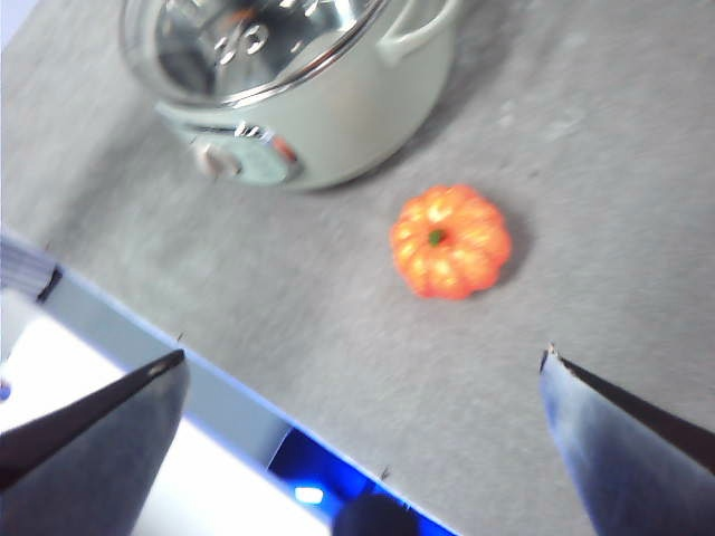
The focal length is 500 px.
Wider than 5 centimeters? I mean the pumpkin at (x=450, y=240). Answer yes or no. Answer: yes
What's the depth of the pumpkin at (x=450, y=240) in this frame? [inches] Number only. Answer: 13.2
